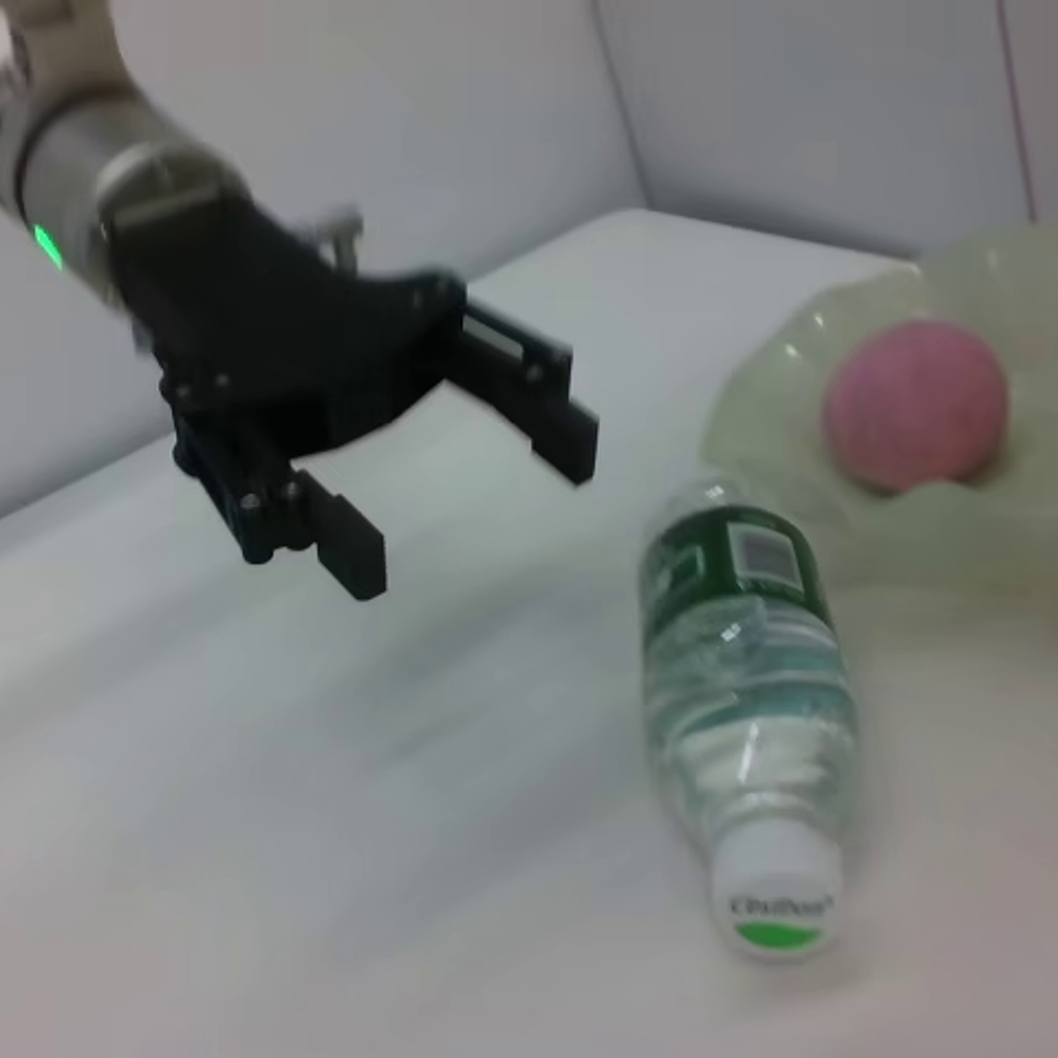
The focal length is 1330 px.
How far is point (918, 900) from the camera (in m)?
0.354
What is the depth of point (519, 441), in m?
0.681
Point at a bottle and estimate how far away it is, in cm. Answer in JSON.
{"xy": [750, 662], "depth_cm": 37.4}
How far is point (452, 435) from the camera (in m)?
0.718
